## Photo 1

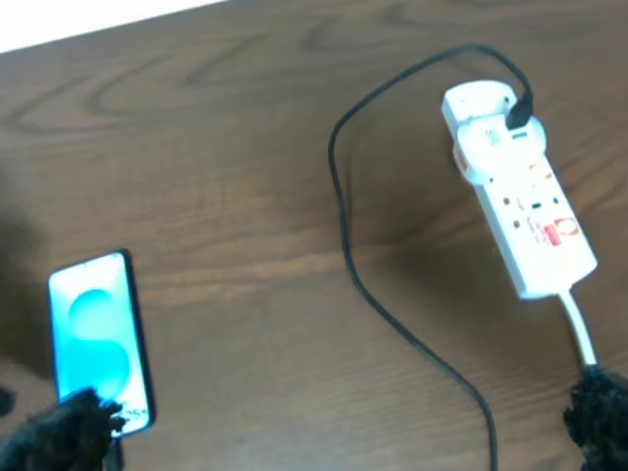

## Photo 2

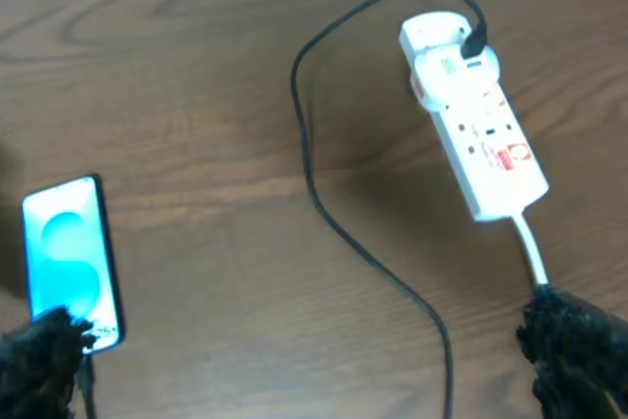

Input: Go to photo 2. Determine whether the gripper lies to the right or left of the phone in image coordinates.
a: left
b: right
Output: b
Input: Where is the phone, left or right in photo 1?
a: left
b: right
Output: a
